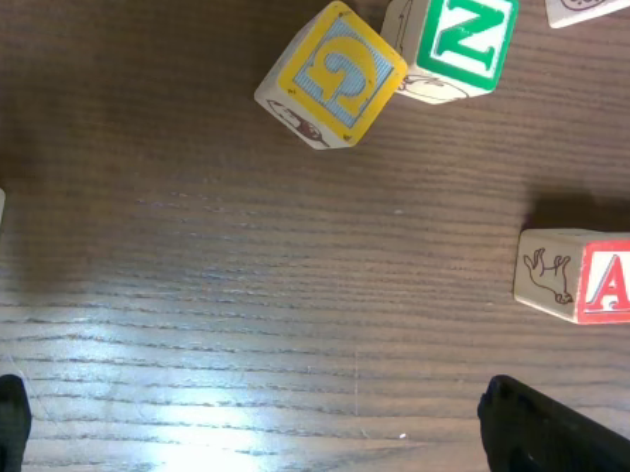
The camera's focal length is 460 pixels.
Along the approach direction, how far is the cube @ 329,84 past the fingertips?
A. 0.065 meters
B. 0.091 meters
A

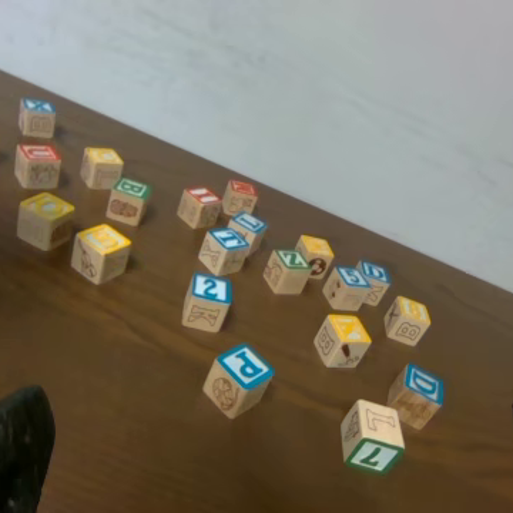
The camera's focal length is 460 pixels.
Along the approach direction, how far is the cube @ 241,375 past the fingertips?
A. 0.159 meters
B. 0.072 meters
A

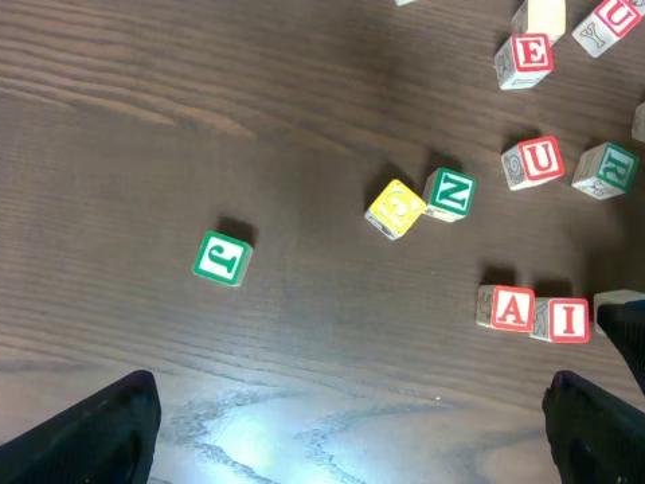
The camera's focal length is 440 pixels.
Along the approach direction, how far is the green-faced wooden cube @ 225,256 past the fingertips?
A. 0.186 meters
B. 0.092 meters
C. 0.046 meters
A

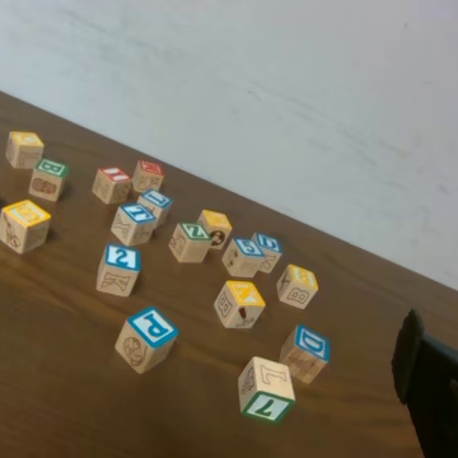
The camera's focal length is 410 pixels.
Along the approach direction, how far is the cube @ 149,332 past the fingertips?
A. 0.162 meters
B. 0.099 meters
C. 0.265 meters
A

